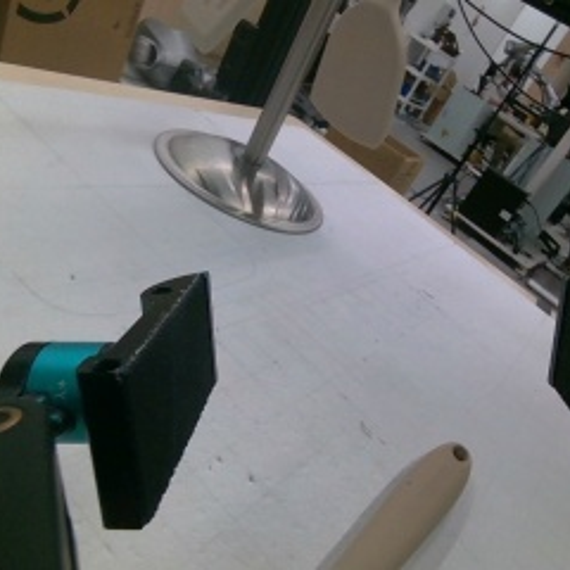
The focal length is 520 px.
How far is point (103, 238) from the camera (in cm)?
27.1
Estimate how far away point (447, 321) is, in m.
0.413
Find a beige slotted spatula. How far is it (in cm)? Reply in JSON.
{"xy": [362, 72], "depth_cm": 36.9}
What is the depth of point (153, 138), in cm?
40.2
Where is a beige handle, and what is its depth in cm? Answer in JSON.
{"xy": [385, 537], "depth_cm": 19.0}
